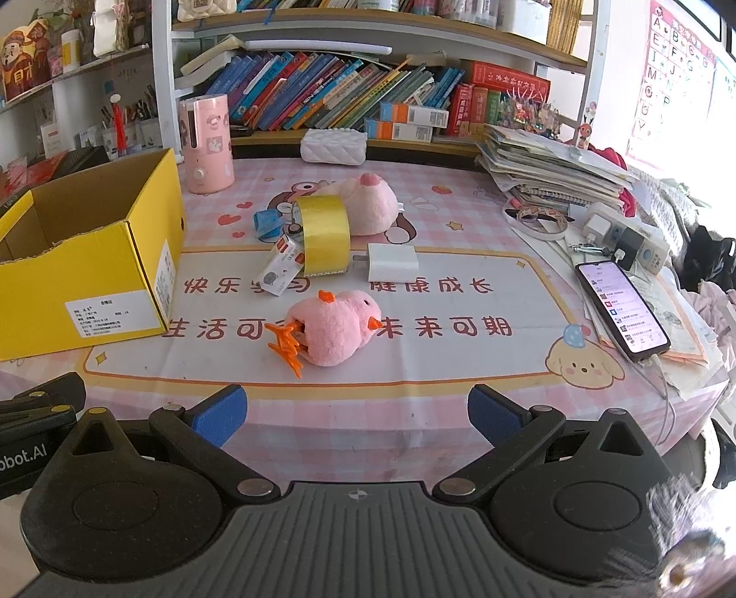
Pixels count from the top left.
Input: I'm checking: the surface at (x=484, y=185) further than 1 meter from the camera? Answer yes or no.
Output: No.
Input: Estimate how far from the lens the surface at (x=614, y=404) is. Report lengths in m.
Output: 0.245 meters, roughly.
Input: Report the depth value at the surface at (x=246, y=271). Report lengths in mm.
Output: 359 millimeters or so.
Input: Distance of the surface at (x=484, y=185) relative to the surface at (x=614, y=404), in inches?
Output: They're about 19.5 inches apart.
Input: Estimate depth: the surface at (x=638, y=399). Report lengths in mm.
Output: Its depth is about 246 millimeters.
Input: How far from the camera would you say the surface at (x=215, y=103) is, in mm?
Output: 434 millimeters or so.
